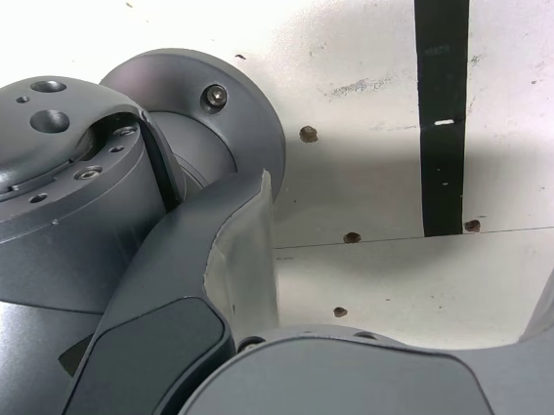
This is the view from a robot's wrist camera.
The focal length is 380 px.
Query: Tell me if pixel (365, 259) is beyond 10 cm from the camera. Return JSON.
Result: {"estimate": true}
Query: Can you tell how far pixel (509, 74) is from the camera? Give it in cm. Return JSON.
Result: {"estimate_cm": 16.2}
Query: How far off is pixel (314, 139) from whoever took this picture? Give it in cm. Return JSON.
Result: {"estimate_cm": 19.1}
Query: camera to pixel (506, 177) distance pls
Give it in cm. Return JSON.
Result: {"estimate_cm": 18.9}
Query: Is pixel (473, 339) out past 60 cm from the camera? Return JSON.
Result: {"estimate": false}
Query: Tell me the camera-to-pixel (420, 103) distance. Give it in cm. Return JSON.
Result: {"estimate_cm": 17.4}
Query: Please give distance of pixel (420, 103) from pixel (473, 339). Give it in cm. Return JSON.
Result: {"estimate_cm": 17.7}
